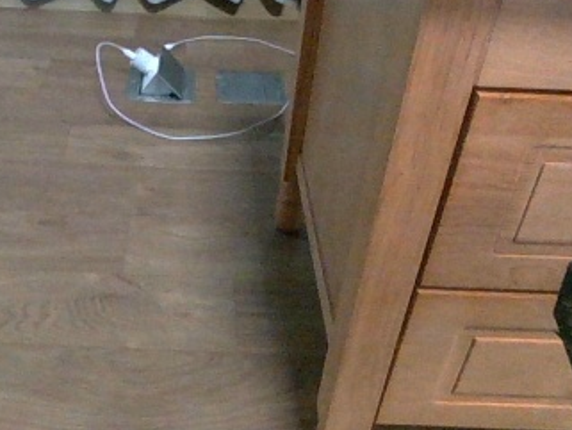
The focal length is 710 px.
- The spot at column 212, row 286 is less than 1 m from camera, true?
[A] No
[B] Yes
- B
- Guess how far the spot at column 134, row 225 is from the lens.
[A] 0.932 m
[B] 0.268 m
[C] 0.499 m
- A
- Checking: how far is the spot at column 369, row 355 from my camera right now?
[A] 0.142 m
[B] 0.528 m
[C] 0.274 m
[D] 0.073 m
- B
- I need to know if the spot at column 0, row 355 is closer than 1.4 m to the camera.
[A] Yes
[B] No
- A
- How distant is the spot at column 134, row 225 from the spot at column 70, row 270?
[A] 0.227 m
[B] 0.114 m
- B
- Camera-to-spot at column 143, row 2 range?
[A] 1.494 m
[B] 11.997 m
[C] 5.991 m
[D] 2.991 m
- A
